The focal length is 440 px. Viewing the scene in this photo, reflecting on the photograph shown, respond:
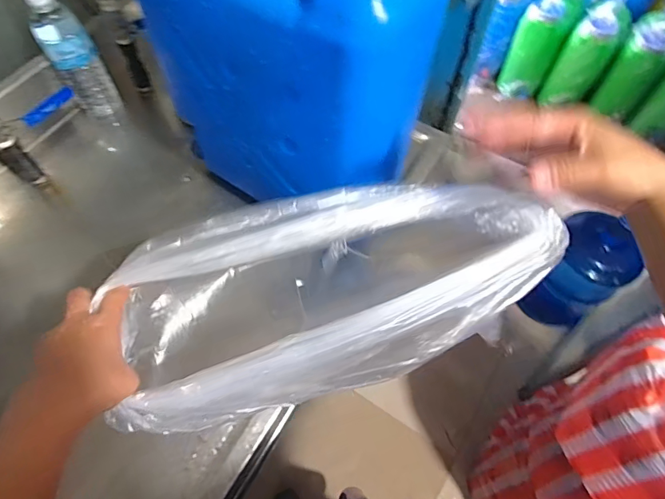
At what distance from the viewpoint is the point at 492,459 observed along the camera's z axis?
3.774ft

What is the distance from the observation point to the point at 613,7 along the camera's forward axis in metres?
1.797

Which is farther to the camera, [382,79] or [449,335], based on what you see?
[382,79]

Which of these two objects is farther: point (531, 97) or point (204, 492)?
point (531, 97)

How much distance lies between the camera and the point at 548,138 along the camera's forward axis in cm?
34.4

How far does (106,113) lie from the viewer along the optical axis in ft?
2.610

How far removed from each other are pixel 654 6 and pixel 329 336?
7.777 feet

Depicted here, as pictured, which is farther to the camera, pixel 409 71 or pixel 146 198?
pixel 146 198

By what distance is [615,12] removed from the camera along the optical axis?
1.804 m

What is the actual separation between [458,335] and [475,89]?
2.044 meters

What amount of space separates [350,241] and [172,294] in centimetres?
21.3

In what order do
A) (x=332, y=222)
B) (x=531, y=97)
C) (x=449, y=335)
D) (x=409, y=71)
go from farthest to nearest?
(x=531, y=97) > (x=409, y=71) > (x=332, y=222) > (x=449, y=335)

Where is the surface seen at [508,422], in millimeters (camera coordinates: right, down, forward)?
(466, 457, 1166)

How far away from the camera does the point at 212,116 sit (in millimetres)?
555

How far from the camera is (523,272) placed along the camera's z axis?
360 mm

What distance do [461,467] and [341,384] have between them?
117.7 cm

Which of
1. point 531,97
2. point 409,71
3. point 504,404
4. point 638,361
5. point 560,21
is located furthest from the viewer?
point 531,97

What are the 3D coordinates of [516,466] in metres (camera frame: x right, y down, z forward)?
(0.423, 0.500, 1.015)

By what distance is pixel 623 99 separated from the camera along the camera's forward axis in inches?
71.22

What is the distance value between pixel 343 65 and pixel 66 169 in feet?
2.000

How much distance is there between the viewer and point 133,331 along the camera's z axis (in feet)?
1.378

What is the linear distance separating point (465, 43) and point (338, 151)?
1.287 m

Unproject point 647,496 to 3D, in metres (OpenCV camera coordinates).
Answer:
(0.472, 0.369, 0.659)
